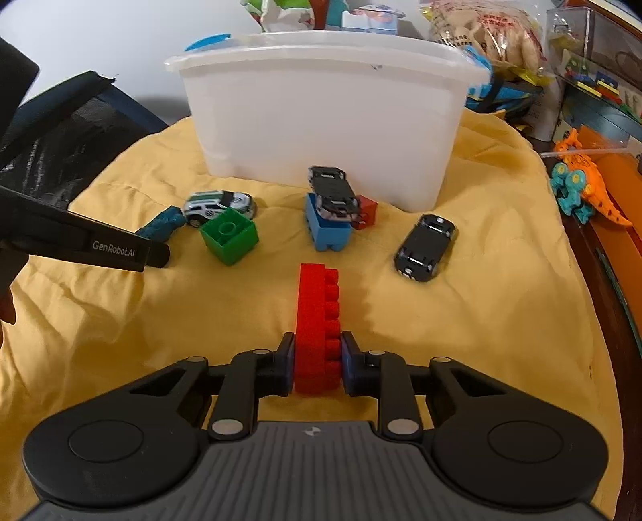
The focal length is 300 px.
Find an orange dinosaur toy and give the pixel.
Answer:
(581, 184)

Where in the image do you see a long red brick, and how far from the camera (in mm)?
(316, 320), 138 mm

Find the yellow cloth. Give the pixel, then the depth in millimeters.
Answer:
(481, 320), 169 millimeters

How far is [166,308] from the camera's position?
0.187 meters

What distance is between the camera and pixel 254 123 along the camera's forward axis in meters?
0.238

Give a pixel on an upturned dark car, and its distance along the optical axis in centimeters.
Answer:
(332, 192), 21.6 centimeters

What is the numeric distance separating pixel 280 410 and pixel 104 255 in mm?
119

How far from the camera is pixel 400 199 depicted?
0.252 meters

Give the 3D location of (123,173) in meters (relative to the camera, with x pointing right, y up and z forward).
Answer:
(-0.256, 0.126, 0.324)

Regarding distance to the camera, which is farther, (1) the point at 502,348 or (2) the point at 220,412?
(1) the point at 502,348

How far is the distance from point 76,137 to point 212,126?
2.409 ft

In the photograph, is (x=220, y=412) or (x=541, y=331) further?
(x=541, y=331)

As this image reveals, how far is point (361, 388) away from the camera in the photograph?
0.311 feet

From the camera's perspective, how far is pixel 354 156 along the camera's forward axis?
0.770ft

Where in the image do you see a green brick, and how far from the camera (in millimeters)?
(229, 237), 210 millimeters

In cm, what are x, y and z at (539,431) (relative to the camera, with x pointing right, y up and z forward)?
(4.9, -3.6, 4.4)

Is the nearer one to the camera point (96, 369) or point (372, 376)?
point (372, 376)

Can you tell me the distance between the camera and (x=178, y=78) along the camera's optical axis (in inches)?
28.71

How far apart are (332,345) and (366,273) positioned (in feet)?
0.283

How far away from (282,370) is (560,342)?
0.580 feet

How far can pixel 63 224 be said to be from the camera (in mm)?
88

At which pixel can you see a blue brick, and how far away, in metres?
(327,226), 0.208 metres

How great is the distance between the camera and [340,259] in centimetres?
21.6
